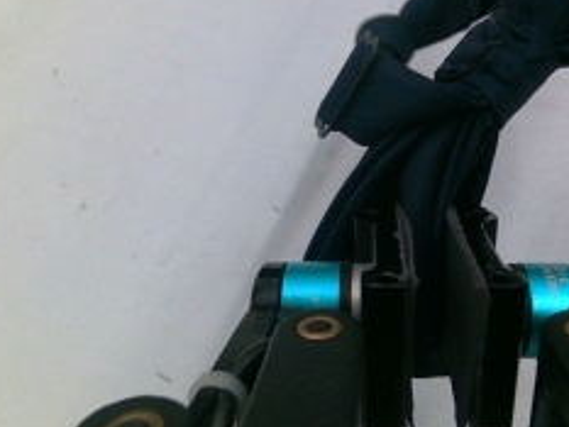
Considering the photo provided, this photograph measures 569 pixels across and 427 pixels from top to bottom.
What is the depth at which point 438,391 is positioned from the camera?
0.518 ft

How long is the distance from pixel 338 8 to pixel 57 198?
0.131 metres

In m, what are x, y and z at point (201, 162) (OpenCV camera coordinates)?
(-0.030, -0.019, 0.203)

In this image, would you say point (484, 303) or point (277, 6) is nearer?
point (484, 303)

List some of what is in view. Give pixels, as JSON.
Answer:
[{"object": "navy bow tie", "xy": [533, 10]}]

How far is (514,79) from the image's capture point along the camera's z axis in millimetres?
82

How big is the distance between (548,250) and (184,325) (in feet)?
0.406

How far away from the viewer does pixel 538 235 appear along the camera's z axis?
168 millimetres

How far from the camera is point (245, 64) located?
215mm

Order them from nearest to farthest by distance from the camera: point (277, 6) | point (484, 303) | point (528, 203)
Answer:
point (484, 303) < point (528, 203) < point (277, 6)

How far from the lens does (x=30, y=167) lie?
0.712 ft

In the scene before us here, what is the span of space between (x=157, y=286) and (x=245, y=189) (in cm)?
4.5

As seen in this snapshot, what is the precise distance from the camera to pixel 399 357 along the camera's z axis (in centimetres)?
7.6

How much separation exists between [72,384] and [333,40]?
155 mm

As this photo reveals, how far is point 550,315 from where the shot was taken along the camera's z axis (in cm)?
6.8

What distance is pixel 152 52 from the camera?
8.91 inches

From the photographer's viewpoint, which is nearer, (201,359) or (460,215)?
(460,215)

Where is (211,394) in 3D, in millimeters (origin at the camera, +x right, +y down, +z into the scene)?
(-9, 22, 66)
